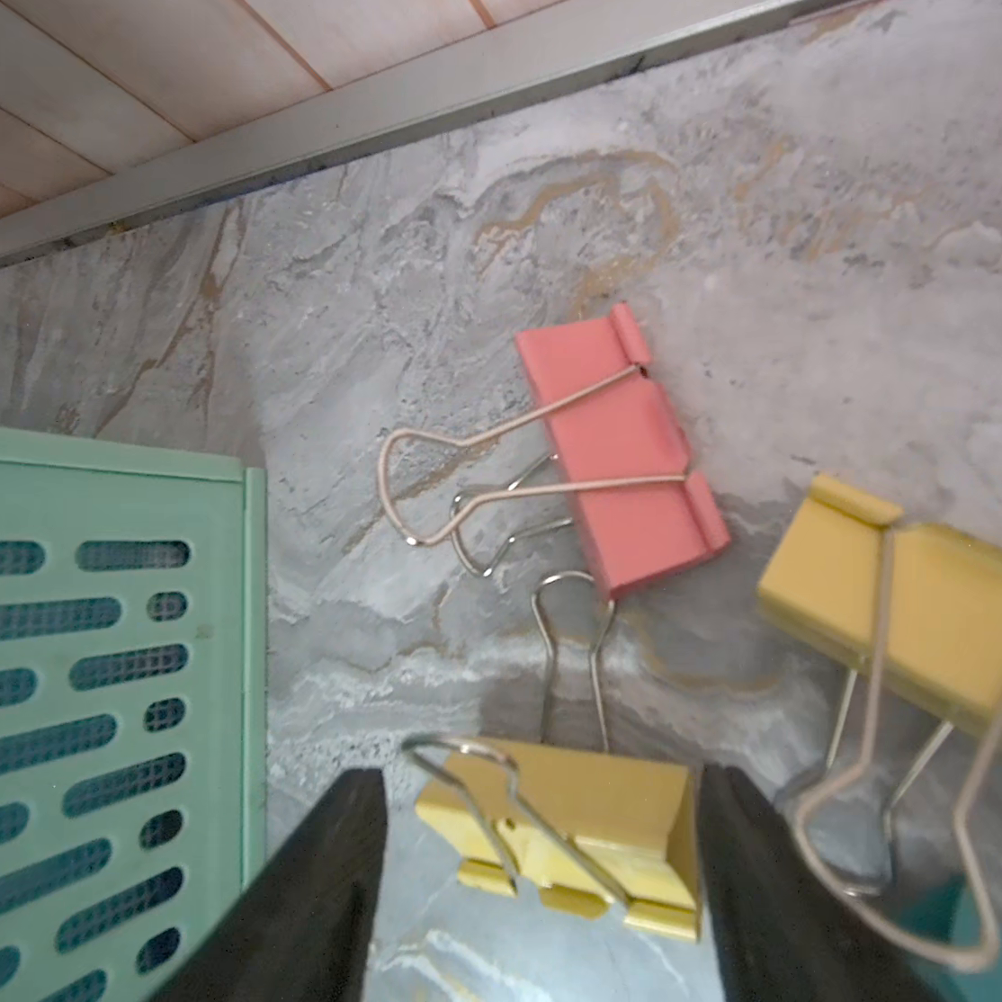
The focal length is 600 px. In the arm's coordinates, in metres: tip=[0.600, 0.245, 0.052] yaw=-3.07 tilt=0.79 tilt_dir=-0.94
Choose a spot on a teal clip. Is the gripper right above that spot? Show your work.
Teal clip: pixel (961, 931)
Spot straight below the gripper: (619, 752)
Gap right in the picture ≈ 0.055 m
Gap up in the picture ≈ -0.017 m
Picture right, in the arm's axes = (cos(yaw), sin(yaw)) = (cos(-3.07), sin(-3.07)) = (-0.997, -0.072)
Picture up, in the arm's axes = (-sin(yaw), cos(yaw)) = (0.072, -0.997)
Move = gap right × picture right + gap up × picture up = 0.055 × (-0.997, -0.072) + (-0.017) × (0.072, -0.997) = (-0.056, 0.013) m
New position = tip + move = (0.600, 0.245) + (-0.056, 0.013) = (0.544, 0.258) m
Length of the move = √((-0.056)² + 0.013²) = 0.057 m
Lined up (within 0.02 m)? 0.057 ≥ 0.02, so no
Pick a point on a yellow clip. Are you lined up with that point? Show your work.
Yellow clip: pixel (585, 819)
Spot straight below the gripper: (619, 752)
Gap right in the picture ≈ 0.002 m
Gap up in the picture ≈ -0.005 m
Picture right, in the arm's axes = (cos(yaw), sin(yaw)) = (cos(-3.07), sin(-3.07)) = (-0.997, -0.072)
Picture up, in the arm's axes = (-sin(yaw), cos(yaw)) = (0.072, -0.997)
Move = gap right × picture right + gap up × picture up = 0.002 × (-0.997, -0.072) + (-0.005) × (0.072, -0.997) = (-0.002, 0.005) m
New position = tip + move = (0.600, 0.245) + (-0.002, 0.005) = (0.598, 0.250) m
Length of the move = √((-0.002)² + 0.005²) = 0.005 m
Lined up (within 0.02 m)? 0.005 < 0.02, so yes
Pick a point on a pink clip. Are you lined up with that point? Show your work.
Pink clip: pixel (621, 455)
Spot straight below the gripper: (619, 752)
Gap right in the picture ≈ 0.007 m
Gap up in the picture ≈ 0.053 m
Picture right, in the arm's axes = (cos(yaw), sin(yaw)) = (cos(-3.07), sin(-3.07)) = (-0.997, -0.072)
Picture up, in the arm's axes = (-sin(yaw), cos(yaw)) = (0.072, -0.997)
Move = gap right × picture right + gap up × picture up = 0.007 × (-0.997, -0.072) + 0.053 × (0.072, -0.997) = (-0.003, -0.053) m
New position = tip + move = (0.600, 0.245) + (-0.003, -0.053) = (0.597, 0.192) m
Length of the move = √((-0.003)² + (-0.053)²) = 0.053 m
Lined up (within 0.02 m)? 0.053 ≥ 0.02, so no
